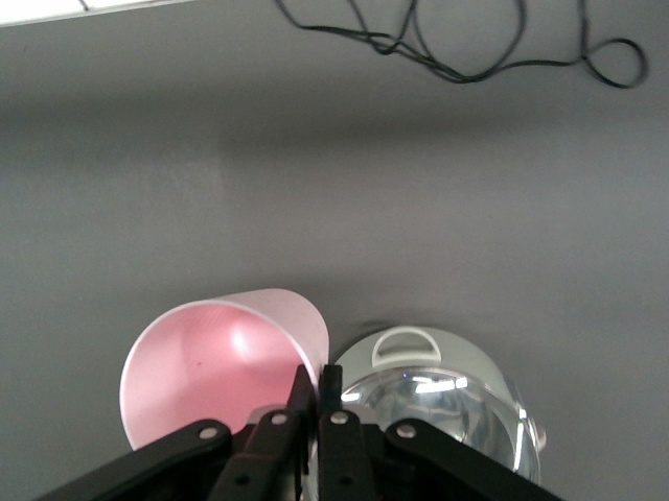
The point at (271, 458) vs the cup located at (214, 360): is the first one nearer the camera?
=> Yes
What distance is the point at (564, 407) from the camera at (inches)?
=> 20.9 inches
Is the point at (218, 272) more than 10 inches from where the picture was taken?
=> Yes
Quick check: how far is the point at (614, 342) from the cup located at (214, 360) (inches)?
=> 20.5 inches
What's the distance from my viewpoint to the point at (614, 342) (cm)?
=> 51.1 centimetres
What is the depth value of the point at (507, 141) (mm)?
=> 489 millimetres
